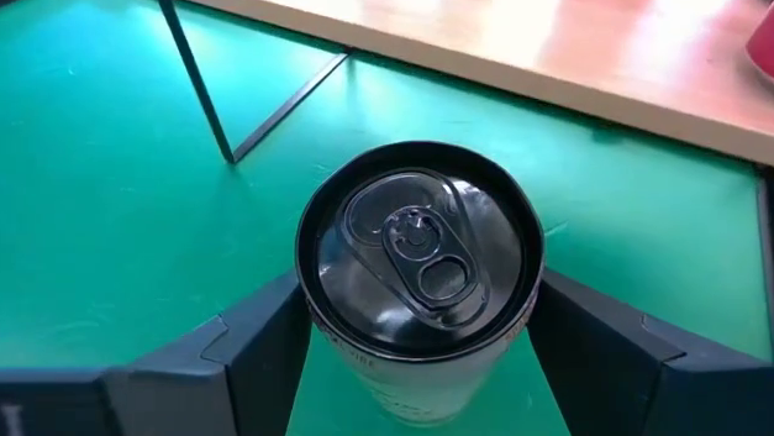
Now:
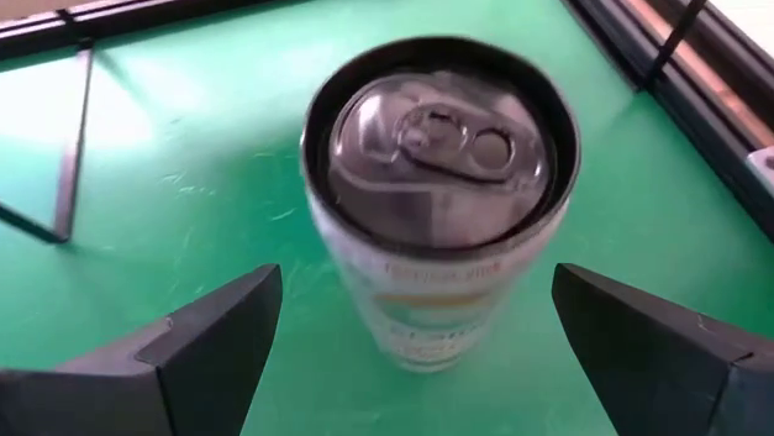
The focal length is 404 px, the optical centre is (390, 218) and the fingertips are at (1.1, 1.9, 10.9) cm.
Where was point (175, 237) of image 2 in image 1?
[289, 208]
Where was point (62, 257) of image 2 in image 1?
[224, 171]
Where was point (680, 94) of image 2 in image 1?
out of view
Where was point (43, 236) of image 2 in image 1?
[226, 152]
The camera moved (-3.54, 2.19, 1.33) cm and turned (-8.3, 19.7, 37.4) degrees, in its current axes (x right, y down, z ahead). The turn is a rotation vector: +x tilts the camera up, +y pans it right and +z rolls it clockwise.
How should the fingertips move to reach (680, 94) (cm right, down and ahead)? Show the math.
Same point in image 1: out of view, so can't triangulate
Estimated depth ≈ 26.5 cm
Right of the camera ≈ 19.4 cm
Down from the camera ≈ -8.2 cm
From the fingertips = (right, down, depth) − fingertips = (19.4, -8.2, 26.5) − (1.1, 1.9, 10.9) = (18.3, -10.1, 15.6) cm
Between the fingers? no
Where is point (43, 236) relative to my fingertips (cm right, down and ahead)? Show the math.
Same point in image 1: (226, 152)
Lens distortion: small, but the point shifts too little to triangulate reliably
Estimated depth ≈ 24.3 cm
Right of the camera ≈ -21.2 cm
Down from the camera ≈ 1.1 cm
From the fingertips = (right, down, depth) − fingertips = (-21.2, 1.1, 24.3) − (1.1, 1.9, 10.9) = (-22.3, -0.8, 13.4) cm
Between the fingers? no
